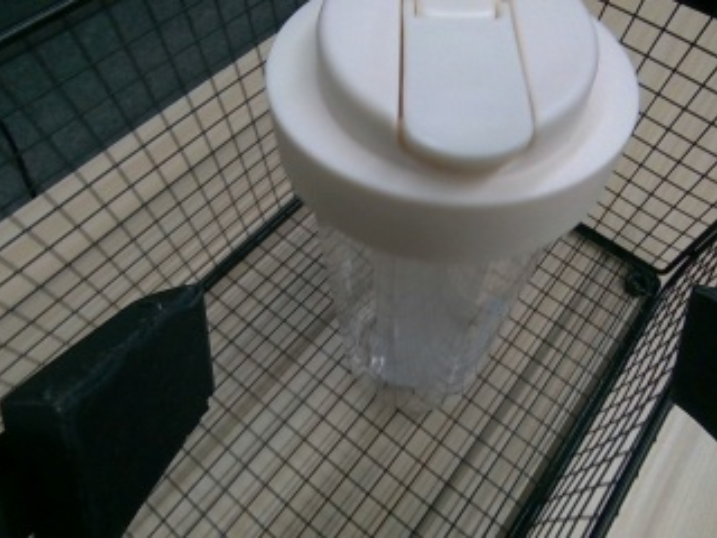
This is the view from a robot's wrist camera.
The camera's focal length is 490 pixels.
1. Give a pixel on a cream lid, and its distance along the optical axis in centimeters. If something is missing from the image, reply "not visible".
[453, 106], 8.3 cm
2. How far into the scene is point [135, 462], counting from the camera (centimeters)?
6.9
